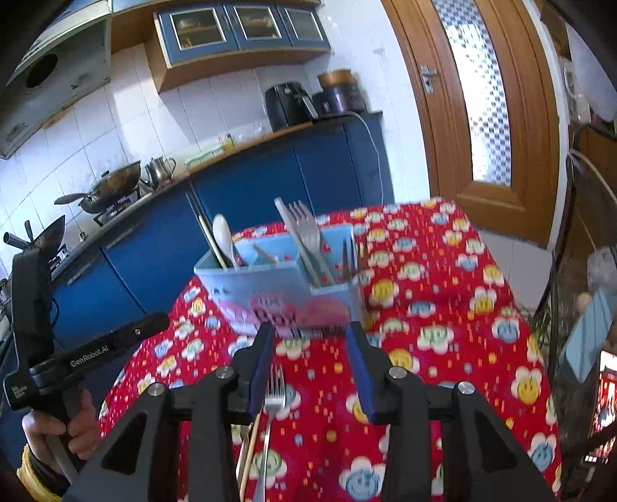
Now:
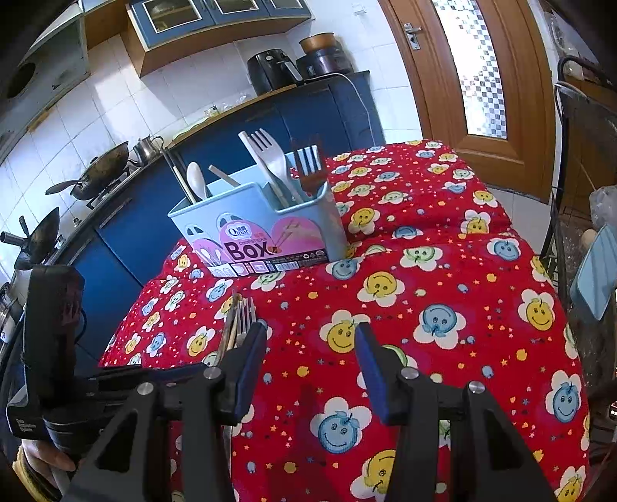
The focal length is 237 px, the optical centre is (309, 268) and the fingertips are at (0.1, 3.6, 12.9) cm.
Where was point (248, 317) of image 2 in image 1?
[277, 383]
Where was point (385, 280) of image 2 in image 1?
[403, 357]
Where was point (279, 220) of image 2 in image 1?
[313, 300]
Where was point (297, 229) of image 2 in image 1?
[328, 307]
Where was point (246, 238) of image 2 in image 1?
[277, 309]
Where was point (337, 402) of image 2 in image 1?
[361, 461]
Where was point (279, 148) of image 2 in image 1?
[313, 221]
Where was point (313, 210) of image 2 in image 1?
[346, 294]
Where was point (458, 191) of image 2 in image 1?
[470, 268]
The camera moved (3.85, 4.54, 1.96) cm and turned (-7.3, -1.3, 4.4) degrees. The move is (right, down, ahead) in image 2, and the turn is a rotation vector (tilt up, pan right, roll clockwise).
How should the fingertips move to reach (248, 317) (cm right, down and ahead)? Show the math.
Match in image 1: (277, 383)
Lens distortion: small
Corrected for the turn = (277, 383) rotated by (7.3, 1.3, -4.4) degrees = (291, 349)
Shift in x = 291 − 248 = 43 px
Pixels from centre = 291 − 309 = -18 px
Depth = (focal length × move right − pixels from centre × move ahead) ÷ shift = (237 × 3.85 − (-18) × 1.96) ÷ 43 = (912.45 − (-35.28)) ÷ 43 = 947.73 ÷ 43 = 22.0 cm
Right of the camera ≈ -5.8 cm
Down from the camera ≈ 4.7 cm
From the fingertips = (right, down, depth) − fingertips = (-5.8, 4.7, 22.0) − (0.1, 3.6, 12.9) = (-5.9, 1.1, 9.1) cm
Between the fingers? no
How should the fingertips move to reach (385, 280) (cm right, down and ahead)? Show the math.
Match in image 1: (403, 357)
Lens distortion: too large to triangulate
Depth ≈ 19.9 cm
Right of the camera ≈ 6.7 cm
Down from the camera ≈ 1.0 cm
From the fingertips = (right, down, depth) − fingertips = (6.7, 1.0, 19.9) − (0.1, 3.6, 12.9) = (6.6, -2.6, 7.0) cm
Between the fingers? no
